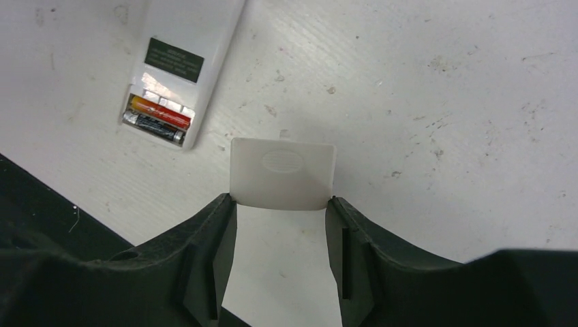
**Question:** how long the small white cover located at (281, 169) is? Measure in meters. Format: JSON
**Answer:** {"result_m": 0.049}

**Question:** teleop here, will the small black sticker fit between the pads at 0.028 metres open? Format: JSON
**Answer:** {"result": true}

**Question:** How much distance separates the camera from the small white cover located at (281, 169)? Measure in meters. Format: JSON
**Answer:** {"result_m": 0.140}

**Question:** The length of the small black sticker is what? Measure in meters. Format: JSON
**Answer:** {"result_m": 0.036}

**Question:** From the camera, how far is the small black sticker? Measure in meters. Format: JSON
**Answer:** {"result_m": 0.191}

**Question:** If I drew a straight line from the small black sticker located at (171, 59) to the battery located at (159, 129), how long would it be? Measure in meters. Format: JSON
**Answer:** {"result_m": 0.048}

